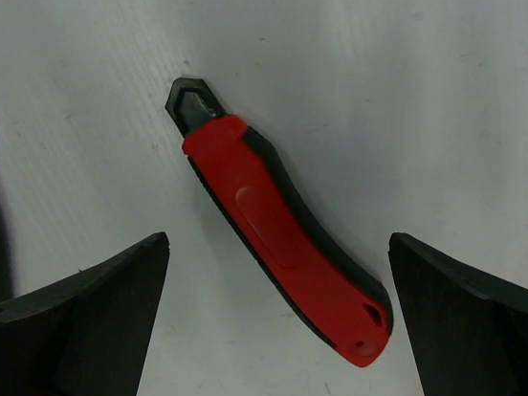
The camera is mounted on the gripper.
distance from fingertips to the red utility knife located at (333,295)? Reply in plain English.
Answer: The gap from the gripper tips to the red utility knife located at (333,295) is around 0.041 m.
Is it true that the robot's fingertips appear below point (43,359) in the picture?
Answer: No.
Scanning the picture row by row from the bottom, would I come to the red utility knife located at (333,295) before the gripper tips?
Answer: Yes.
